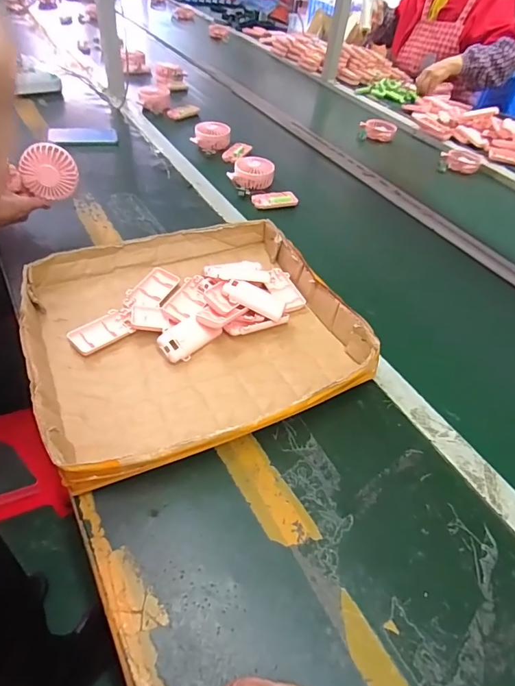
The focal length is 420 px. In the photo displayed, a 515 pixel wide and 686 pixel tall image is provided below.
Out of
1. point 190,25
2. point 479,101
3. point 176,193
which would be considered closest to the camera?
point 176,193

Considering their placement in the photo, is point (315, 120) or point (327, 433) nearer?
point (327, 433)

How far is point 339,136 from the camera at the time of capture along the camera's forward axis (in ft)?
4.661

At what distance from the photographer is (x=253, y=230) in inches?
27.88

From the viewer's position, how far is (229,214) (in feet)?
2.717

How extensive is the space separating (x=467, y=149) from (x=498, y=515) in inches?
38.82

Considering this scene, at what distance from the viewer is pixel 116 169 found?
0.920 meters

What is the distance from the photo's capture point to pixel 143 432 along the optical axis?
48.6 centimetres

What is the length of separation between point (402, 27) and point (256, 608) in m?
1.849

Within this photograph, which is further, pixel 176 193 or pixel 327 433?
pixel 176 193

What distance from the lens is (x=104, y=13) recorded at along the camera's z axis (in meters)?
1.025

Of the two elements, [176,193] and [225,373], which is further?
[176,193]

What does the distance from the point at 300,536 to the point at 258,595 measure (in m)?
0.069

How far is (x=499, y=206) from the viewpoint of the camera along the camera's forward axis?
102.0 cm

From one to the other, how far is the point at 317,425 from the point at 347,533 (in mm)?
130

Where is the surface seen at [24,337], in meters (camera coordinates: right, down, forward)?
(-0.276, -0.006, 0.495)

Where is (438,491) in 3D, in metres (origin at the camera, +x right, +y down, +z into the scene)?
(0.207, 0.170, 0.478)

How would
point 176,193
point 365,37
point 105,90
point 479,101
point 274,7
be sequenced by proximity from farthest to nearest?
point 479,101, point 274,7, point 365,37, point 105,90, point 176,193

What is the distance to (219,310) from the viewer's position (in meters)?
0.578

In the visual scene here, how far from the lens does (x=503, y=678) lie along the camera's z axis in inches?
14.48

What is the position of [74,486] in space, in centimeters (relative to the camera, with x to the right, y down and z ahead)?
(-18.1, 14.2, 41.3)

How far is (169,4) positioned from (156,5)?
0.064 metres

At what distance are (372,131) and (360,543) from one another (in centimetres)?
107.8
